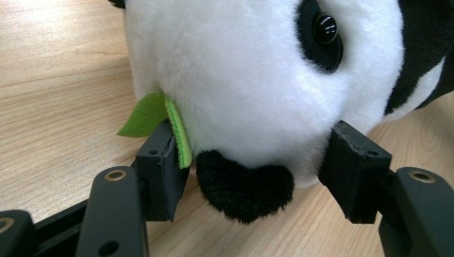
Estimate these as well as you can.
<question>Laying a cloth over one half of the frame, right or left, which half leaves the green felt leaf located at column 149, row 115 uncovered?</question>
<answer>right</answer>
<question>Which image half, right or left, should the arm drop a lid in so it is on the other side from the green felt leaf?</question>
<answer>right</answer>
